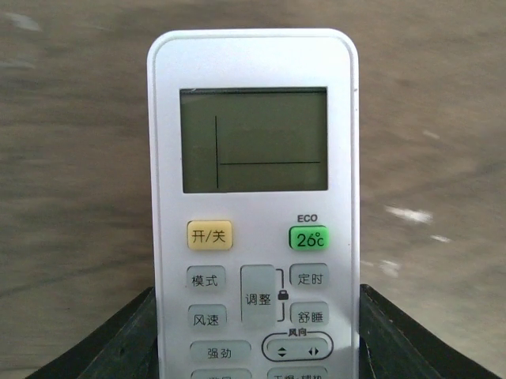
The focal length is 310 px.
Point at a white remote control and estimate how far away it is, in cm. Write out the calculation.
Position in the image: (254, 108)
Endpoints: (152, 205), (359, 203)
Size in the image = sqrt((359 - 152)**2 + (205 - 203)**2) = 207 px
Actual size ~ 5.3 cm
Distance from the camera = focal length * actual size / size in the image = 310 * 5.3 / 207 = 7.9 cm
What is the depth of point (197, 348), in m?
0.08
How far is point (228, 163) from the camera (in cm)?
7.9
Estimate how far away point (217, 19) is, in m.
0.10
